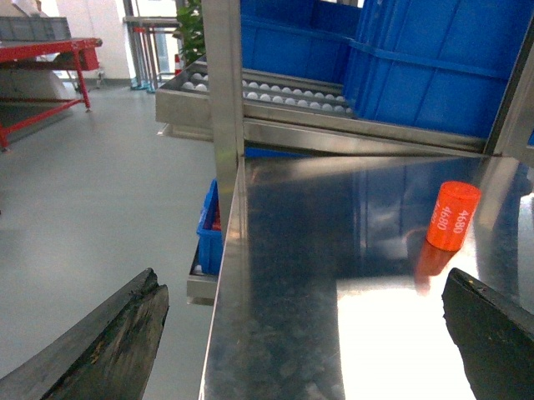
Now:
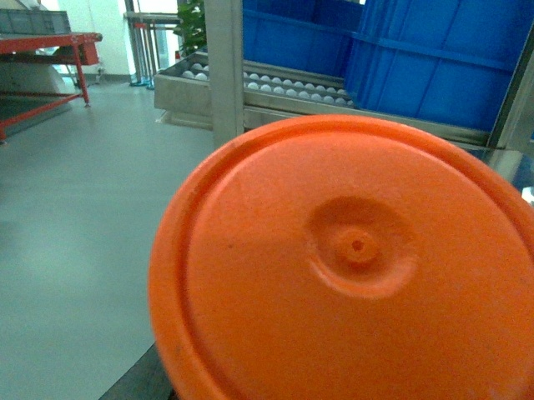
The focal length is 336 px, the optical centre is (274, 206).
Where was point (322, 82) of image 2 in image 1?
[321, 88]
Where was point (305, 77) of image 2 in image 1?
[304, 84]
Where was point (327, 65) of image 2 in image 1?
[325, 71]
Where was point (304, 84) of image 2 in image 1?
[302, 92]
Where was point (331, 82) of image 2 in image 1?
[330, 89]
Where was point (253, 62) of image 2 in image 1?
[252, 70]
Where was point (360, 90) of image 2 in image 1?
[358, 99]
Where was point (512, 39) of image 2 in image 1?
[507, 48]
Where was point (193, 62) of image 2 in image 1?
[193, 72]
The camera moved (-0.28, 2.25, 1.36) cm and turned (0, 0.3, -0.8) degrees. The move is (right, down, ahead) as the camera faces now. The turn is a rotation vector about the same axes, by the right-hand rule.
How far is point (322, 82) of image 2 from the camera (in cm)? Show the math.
Match in image 1: (321, 88)
Lens distortion: small
With the camera's turn undone = (321, 88) rotated by (0, -0.3, 0.8) degrees = (321, 89)
Disparity in y = 89 - 82 = 7 px, too small to triangulate
Estimated depth ≈ 114.4 cm
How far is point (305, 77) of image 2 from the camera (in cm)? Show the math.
Match in image 1: (304, 84)
Lens distortion: small
With the camera's turn undone = (304, 84) rotated by (0, -0.3, 0.8) degrees = (304, 84)
Disparity in y = 84 - 77 = 7 px, too small to triangulate
Estimated depth ≈ 113.8 cm
